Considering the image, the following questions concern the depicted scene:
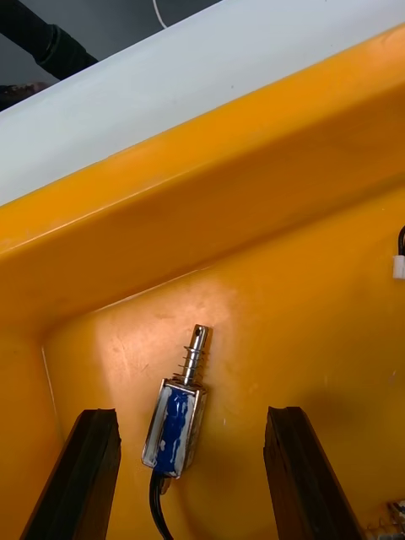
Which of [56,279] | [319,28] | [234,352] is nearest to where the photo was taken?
[56,279]

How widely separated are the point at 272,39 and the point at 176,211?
134mm

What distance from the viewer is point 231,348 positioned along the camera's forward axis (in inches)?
5.29

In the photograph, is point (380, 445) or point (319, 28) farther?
point (319, 28)

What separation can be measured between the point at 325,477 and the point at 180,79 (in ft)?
0.595

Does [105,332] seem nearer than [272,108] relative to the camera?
No

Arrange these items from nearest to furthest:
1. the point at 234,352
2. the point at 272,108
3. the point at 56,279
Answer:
the point at 272,108 → the point at 56,279 → the point at 234,352

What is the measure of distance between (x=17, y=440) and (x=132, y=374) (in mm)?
47

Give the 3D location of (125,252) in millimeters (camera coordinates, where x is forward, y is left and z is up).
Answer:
(108, 23, 3)

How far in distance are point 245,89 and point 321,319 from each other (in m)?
0.117

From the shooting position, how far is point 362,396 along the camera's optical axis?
0.396ft

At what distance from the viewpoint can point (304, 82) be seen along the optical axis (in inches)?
3.14

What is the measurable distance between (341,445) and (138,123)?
0.560ft

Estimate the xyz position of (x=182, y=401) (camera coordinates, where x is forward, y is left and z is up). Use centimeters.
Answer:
(12.0, 0.4, -5.1)

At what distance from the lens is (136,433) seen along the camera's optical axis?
0.440ft

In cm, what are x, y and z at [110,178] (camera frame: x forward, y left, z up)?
(8.5, 2.2, 2.1)

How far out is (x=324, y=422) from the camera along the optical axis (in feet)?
0.398

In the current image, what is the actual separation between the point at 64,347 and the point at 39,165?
0.330ft

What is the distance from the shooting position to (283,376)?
0.419 feet

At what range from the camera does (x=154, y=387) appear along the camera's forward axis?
13.7 cm

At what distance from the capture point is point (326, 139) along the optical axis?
87 millimetres

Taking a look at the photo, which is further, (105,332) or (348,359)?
(105,332)

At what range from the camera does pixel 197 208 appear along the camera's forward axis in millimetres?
98
